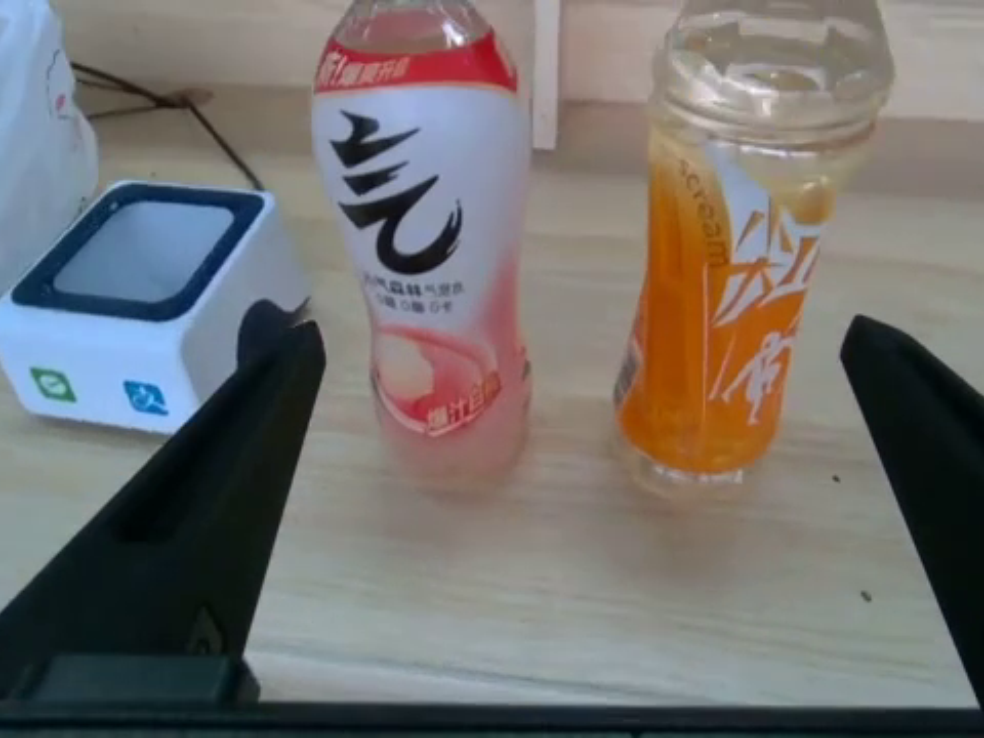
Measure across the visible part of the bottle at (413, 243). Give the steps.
Actual size: about 5.5 cm
Endpoints: (345, 243), (519, 243)
Apparent size = 519 - 345 = 174 px
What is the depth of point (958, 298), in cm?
37.4
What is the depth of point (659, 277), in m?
0.226
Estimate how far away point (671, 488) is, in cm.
27.4
